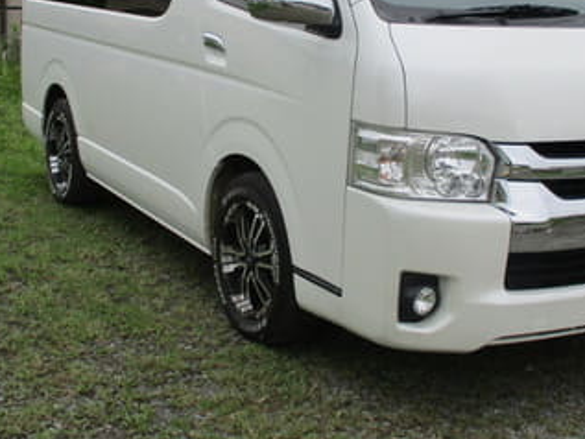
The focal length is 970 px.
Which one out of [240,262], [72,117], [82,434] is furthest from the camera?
[72,117]

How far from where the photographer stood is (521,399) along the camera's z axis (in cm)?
387

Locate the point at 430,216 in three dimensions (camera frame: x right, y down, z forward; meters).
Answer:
(0.46, -0.01, 3.28)

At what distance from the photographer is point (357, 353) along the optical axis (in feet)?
13.8

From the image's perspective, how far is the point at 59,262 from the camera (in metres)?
5.34

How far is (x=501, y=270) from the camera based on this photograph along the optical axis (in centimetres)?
333

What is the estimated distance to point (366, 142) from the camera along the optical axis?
3376 millimetres

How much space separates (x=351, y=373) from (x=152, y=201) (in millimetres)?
1620

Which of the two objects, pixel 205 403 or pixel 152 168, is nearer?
pixel 205 403

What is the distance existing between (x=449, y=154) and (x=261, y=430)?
1180 millimetres

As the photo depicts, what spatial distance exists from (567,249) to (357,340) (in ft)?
4.03

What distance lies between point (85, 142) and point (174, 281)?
1.32 meters

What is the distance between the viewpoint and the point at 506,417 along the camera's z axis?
3714 mm

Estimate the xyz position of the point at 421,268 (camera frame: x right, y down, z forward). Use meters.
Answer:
(0.44, 0.16, 3.32)

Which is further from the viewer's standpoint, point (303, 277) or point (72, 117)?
point (72, 117)

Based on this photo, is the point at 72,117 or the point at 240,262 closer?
the point at 240,262

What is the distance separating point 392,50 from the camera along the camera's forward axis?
3.31 metres

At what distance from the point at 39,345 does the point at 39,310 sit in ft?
1.41

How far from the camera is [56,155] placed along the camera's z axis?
259 inches

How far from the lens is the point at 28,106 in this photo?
23.0ft

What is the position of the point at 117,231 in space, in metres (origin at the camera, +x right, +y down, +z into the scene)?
(-1.08, 0.07, 5.97)

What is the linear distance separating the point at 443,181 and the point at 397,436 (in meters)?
0.93

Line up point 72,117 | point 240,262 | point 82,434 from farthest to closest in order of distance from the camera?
point 72,117, point 240,262, point 82,434
